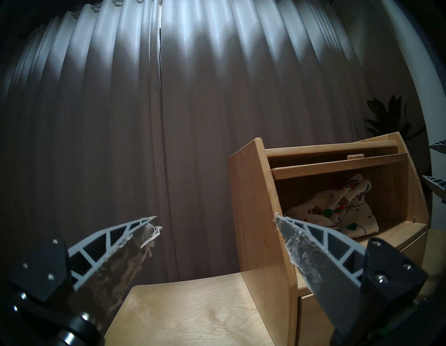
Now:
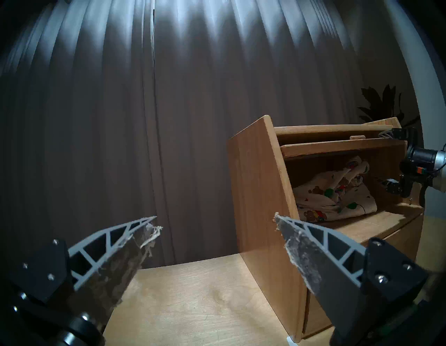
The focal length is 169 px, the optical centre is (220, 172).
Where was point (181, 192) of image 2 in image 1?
[185, 207]
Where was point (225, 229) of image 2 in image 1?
[229, 245]
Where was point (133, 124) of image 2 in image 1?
[140, 140]
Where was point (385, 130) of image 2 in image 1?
[386, 147]
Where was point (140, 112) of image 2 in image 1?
[147, 129]
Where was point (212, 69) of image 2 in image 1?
[216, 87]
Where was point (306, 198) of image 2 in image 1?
[305, 218]
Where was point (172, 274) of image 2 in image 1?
[171, 291]
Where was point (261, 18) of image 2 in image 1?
[264, 34]
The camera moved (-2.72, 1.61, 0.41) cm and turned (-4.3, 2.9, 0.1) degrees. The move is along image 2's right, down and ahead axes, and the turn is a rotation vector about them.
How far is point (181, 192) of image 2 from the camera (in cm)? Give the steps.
In image 1: (185, 207)
Lens distortion: small
With the camera's turn undone = (185, 207) rotated by (4.3, -2.9, -0.1) degrees = (177, 194)
Parallax in x = 177 − 181 = -4 px, too small to triangulate
Depth ≈ 105.8 cm
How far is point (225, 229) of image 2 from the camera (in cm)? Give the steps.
In image 1: (229, 245)
Lens distortion: small
With the camera's turn undone = (229, 245) rotated by (4.3, -2.9, -0.1) degrees = (220, 230)
Parallax in x = 220 − 225 = -5 px, too small to triangulate
Depth ≈ 110.0 cm
